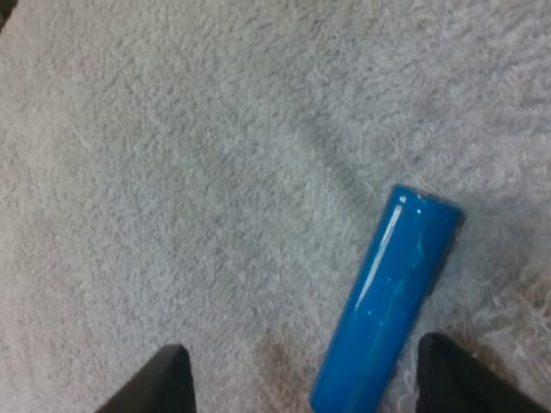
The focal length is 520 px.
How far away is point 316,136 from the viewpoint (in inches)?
6.60

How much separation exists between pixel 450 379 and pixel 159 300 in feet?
0.449

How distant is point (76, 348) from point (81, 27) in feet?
0.503

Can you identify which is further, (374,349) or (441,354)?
(374,349)

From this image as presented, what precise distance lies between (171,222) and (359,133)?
85mm

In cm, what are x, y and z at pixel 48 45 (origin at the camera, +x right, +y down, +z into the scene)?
(-12.4, -8.9, 27.5)

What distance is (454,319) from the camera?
5.35 inches

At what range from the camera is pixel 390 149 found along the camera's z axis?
0.152m

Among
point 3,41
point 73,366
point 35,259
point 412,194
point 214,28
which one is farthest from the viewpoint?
point 3,41

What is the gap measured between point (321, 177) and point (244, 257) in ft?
0.131

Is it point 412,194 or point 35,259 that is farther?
point 35,259

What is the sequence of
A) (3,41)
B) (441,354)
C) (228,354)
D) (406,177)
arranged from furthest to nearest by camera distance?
1. (3,41)
2. (228,354)
3. (406,177)
4. (441,354)

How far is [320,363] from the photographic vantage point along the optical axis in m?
0.158

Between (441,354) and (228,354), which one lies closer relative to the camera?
(441,354)

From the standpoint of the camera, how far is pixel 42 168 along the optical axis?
10.45 inches

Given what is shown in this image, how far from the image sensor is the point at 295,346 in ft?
0.538

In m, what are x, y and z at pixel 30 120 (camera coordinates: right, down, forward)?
(-0.135, -0.050, 0.278)

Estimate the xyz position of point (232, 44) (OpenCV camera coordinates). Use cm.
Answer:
(-2.0, -6.4, 19.5)

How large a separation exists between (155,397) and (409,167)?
9.5cm

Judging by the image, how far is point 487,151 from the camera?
136 mm

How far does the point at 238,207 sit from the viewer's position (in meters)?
0.184

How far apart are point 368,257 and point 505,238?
0.034 metres

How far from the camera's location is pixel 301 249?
0.166 meters
